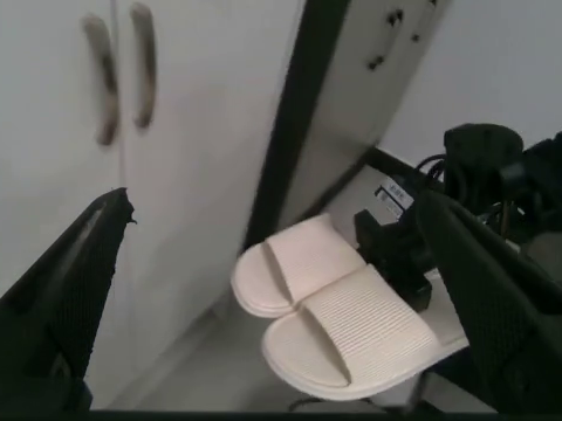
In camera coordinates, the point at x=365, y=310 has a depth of 0.323 m.
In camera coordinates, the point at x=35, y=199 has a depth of 0.271 m.
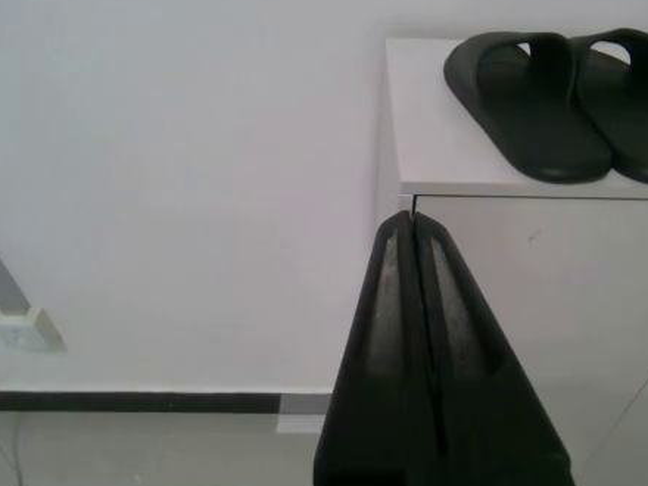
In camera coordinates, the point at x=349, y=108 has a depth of 0.619 m.
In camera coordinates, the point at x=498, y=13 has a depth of 0.548 m.
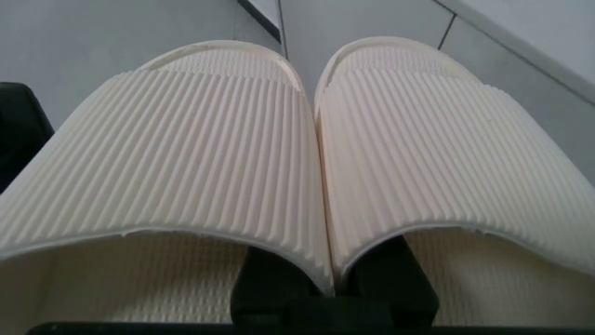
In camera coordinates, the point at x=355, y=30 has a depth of 0.370 m.
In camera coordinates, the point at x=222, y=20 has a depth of 1.413 m.
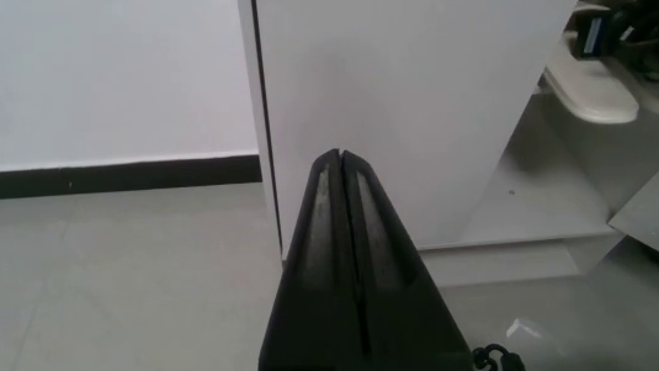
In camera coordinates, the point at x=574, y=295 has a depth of 0.741 m.
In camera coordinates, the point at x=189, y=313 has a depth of 0.667 m.
